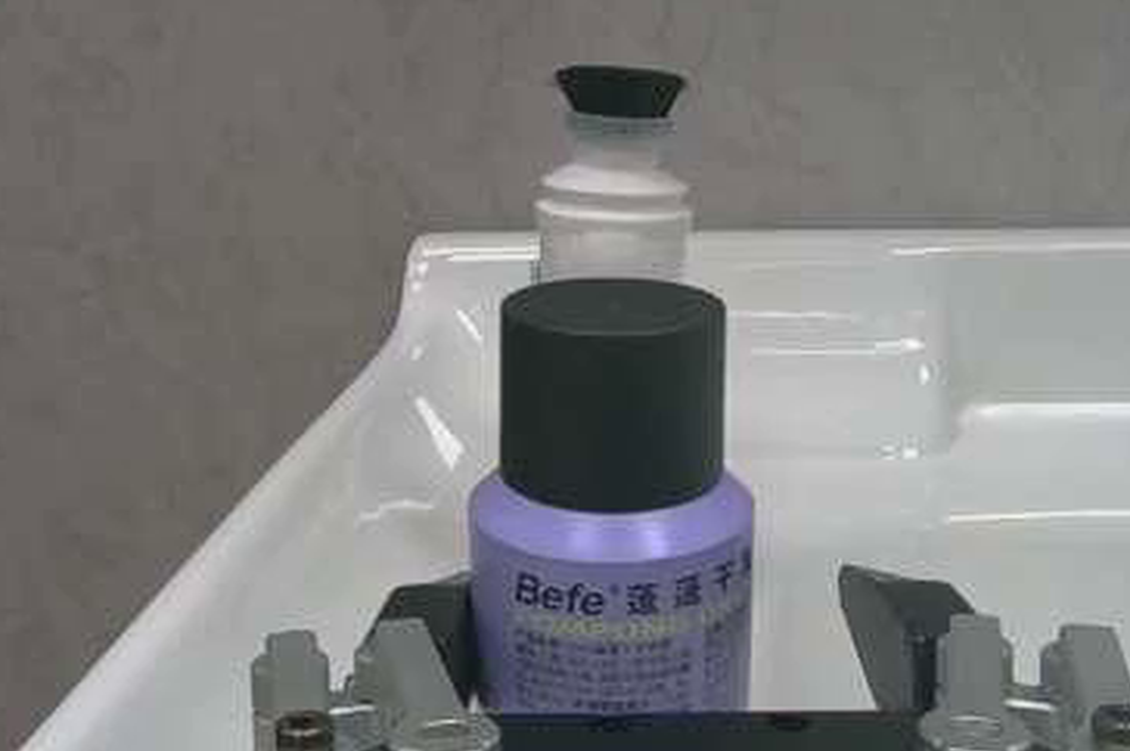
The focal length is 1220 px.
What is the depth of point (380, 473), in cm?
36.0
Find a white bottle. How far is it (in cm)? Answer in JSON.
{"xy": [616, 206], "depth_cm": 29.5}
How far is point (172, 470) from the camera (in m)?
0.56
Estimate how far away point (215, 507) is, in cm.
56.4
